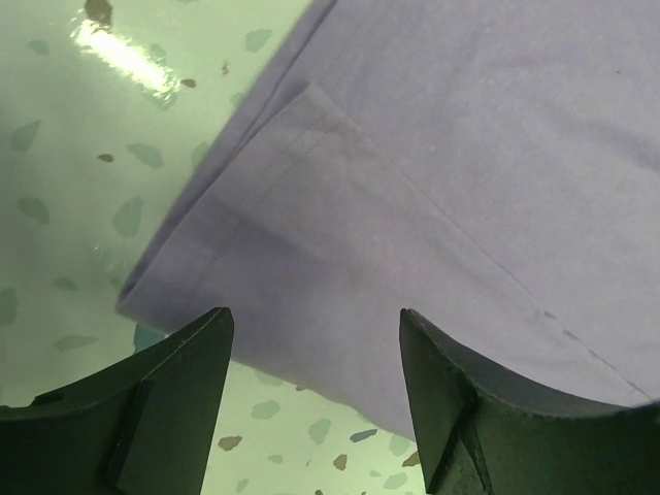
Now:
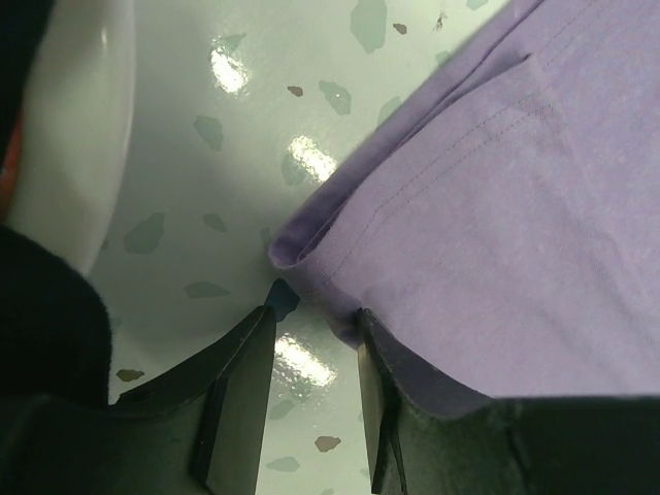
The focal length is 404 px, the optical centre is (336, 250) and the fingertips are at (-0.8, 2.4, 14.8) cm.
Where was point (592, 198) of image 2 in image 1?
[409, 189]
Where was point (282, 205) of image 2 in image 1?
[123, 256]
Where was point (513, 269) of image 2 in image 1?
[355, 263]
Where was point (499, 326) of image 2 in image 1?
[358, 313]
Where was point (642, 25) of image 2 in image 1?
[416, 33]
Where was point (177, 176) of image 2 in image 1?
[16, 253]
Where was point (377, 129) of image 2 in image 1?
[194, 173]
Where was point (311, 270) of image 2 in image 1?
[158, 303]
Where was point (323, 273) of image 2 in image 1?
[173, 305]
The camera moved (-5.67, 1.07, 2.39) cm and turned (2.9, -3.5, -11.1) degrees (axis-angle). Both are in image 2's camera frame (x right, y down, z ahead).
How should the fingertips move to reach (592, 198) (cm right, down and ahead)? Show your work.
In image 1: (409, 189)
Lens distortion: small
With the camera's turn undone = (409, 189) rotated by (-2.9, 3.5, 11.1) degrees = (443, 227)
Parallax in x = 443 - 592 = -149 px
Pixels from centre = 443 - 336 = 107 px
Depth = (focal length * move right - pixels from centre * move ahead) / parallax = (404 * (-5.67) - 107 * 2.39) / (-149) = (-2290.68 - 255.73) / (-149) = -2546.41 / (-149) = 17.1 cm
Right of the camera ≈ 11.0 cm
Down from the camera ≈ -2.3 cm
From the fingertips = (right, down, depth) - fingertips = (11.0, -2.3, 17.1) - (-0.8, 2.4, 14.8) = (11.8, -4.7, 2.3) cm
Would the fingertips close on that exact spot? no
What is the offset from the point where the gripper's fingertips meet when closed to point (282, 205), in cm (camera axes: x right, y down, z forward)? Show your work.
In image 1: (123, 256)
Lens distortion: small
With the camera's turn undone = (123, 256) rotated by (-2.9, 3.5, 11.1) degrees = (154, 238)
Parallax in x = 154 - 282 = -128 px
Pixels from centre = 154 - 336 = -182 px
Depth = (focal length * move right - pixels from centre * move ahead) / parallax = (404 * (-5.67) - (-182) * 2.39) / (-128) = (-2290.68 - (-434.98)) / (-128) = -1855.7 / (-128) = 14.5 cm
Right of the camera = (x - centre x) * depth / focal length = (282 - 336) * 14.5 / 404 = -1.9 cm
Down from the camera = (y - centre y) * depth / focal length = (205 - 250) * 14.5 / 404 = -1.6 cm
From the fingertips = (right, down, depth) - fingertips = (-1.9, -1.6, 14.5) - (-0.8, 2.4, 14.8) = (-1.1, -4.0, -0.3) cm
Would the fingertips close on that exact spot? no
